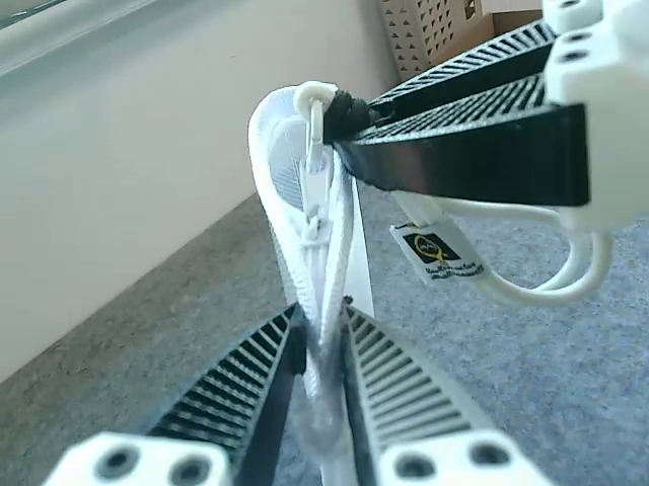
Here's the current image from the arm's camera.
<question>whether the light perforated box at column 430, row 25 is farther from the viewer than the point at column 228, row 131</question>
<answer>Yes.</answer>
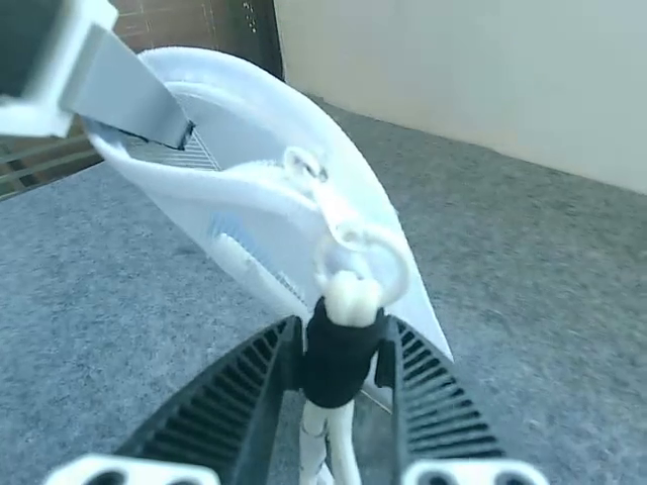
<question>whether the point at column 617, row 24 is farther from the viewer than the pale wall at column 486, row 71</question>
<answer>No.</answer>
